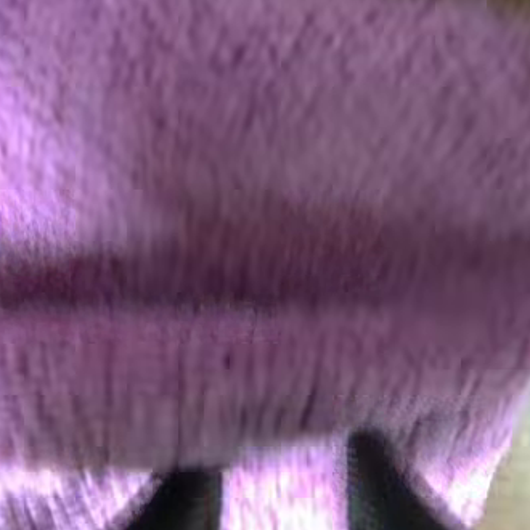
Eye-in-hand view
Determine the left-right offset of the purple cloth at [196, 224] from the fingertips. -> Left by 1.1 cm.
